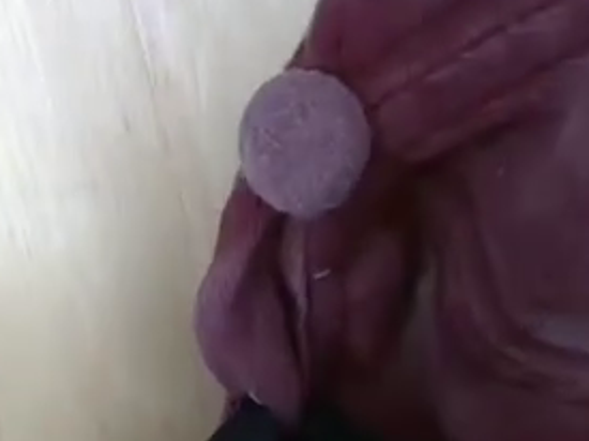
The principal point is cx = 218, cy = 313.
Give the position of the top button in the camera frame (x right, y down, z forward), in inches.
(0.4, -0.9, 3.4)

